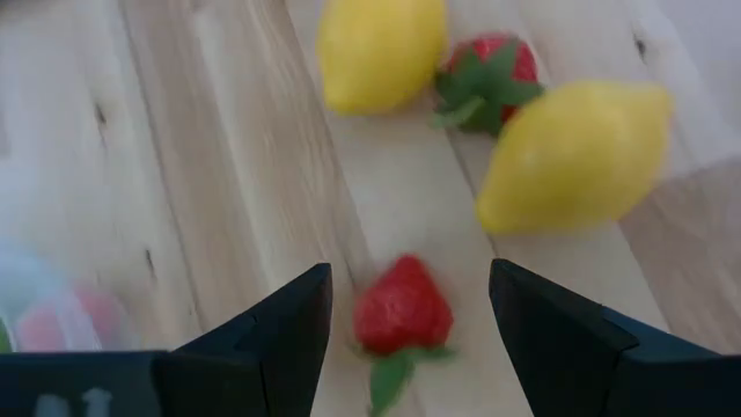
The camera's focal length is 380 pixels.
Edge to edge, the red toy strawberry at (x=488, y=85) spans 1.3 inches.
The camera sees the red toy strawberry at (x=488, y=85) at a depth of 4.7 inches.
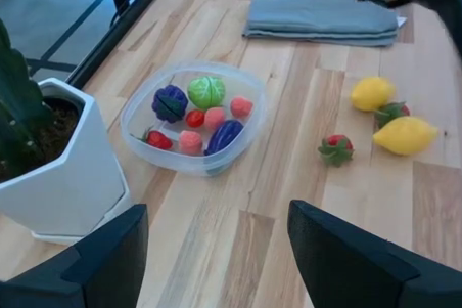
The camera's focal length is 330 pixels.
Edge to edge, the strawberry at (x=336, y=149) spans 1.4 inches.
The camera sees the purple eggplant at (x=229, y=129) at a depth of 15.9 inches.
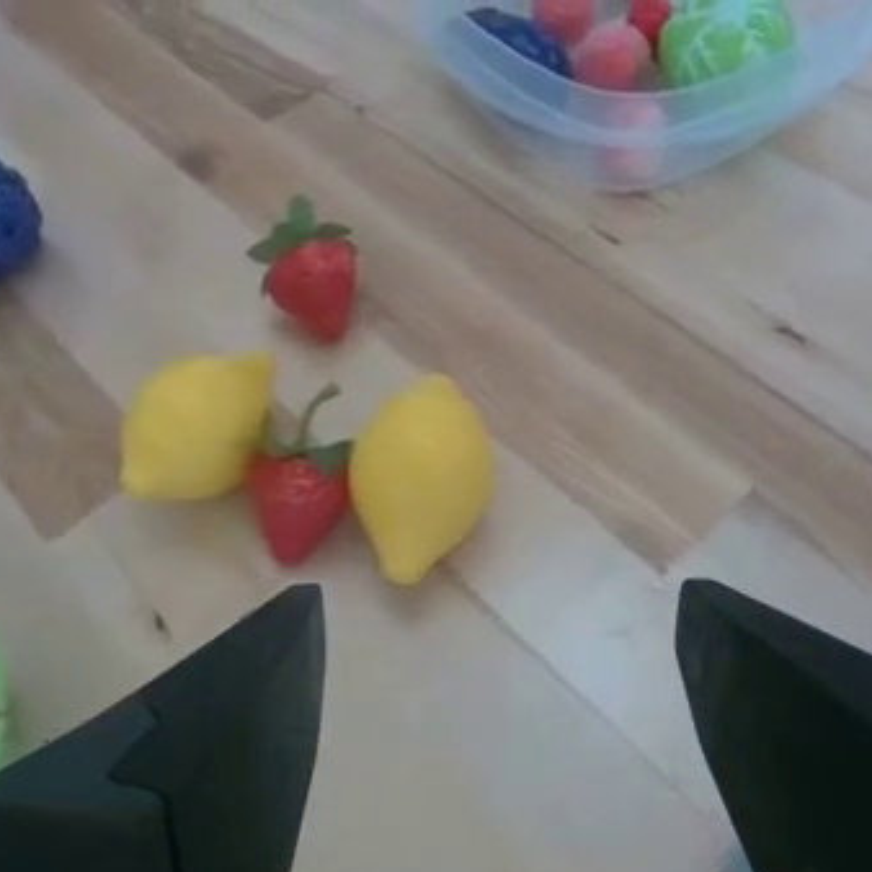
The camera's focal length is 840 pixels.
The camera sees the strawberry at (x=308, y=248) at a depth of 11.6 inches.
